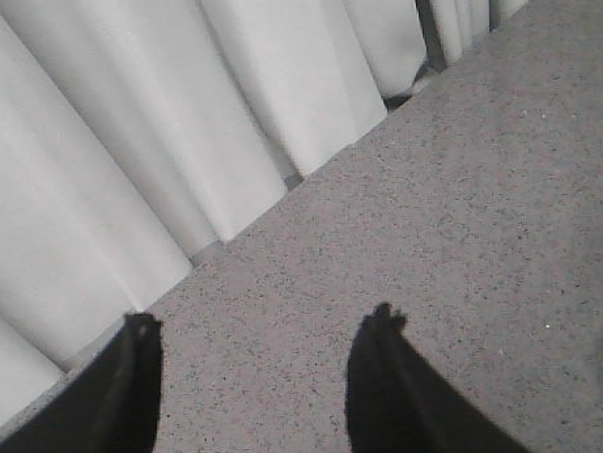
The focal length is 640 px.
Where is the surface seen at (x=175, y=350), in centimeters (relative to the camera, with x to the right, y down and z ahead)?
(-11.6, 11.4, 60.0)

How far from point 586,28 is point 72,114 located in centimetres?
58.6

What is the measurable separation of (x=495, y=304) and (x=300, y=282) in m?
0.172

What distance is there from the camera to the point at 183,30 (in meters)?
0.513

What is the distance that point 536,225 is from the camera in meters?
0.602

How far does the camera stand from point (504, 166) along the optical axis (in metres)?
0.651

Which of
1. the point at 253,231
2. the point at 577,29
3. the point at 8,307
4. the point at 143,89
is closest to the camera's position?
the point at 143,89

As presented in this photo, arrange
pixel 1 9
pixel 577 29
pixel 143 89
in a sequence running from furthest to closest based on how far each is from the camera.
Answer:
1. pixel 577 29
2. pixel 143 89
3. pixel 1 9

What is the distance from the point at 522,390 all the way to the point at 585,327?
2.92 inches

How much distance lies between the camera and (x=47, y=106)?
1.493 feet

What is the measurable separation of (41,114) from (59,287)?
18.1cm

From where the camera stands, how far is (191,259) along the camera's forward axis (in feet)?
2.176

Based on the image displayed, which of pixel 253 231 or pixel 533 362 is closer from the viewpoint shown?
pixel 533 362

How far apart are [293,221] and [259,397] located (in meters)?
0.187

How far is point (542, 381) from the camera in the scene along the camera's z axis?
1.680 feet

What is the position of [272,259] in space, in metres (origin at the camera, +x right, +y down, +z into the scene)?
(-0.029, 0.033, 0.641)

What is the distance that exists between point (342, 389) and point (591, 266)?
0.233 metres

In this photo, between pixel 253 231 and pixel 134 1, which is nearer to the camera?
pixel 134 1

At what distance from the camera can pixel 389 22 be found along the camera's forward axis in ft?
2.236

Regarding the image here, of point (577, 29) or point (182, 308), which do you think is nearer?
point (182, 308)

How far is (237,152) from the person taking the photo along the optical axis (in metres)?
0.612

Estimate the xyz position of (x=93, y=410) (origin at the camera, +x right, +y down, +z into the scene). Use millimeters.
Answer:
(-26, 23, 80)

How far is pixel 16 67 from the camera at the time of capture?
1.403 feet
